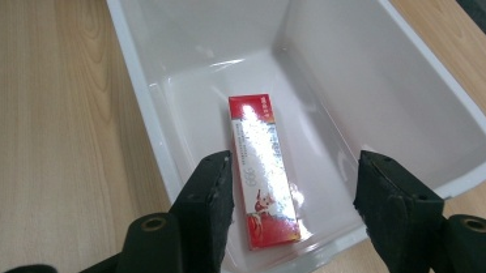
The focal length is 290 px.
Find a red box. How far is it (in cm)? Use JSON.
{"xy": [264, 170], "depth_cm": 24.9}
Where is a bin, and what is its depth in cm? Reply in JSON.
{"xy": [359, 79], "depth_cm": 25.3}
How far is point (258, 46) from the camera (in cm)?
32.6
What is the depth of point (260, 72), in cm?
32.3
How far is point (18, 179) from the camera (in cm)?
24.9
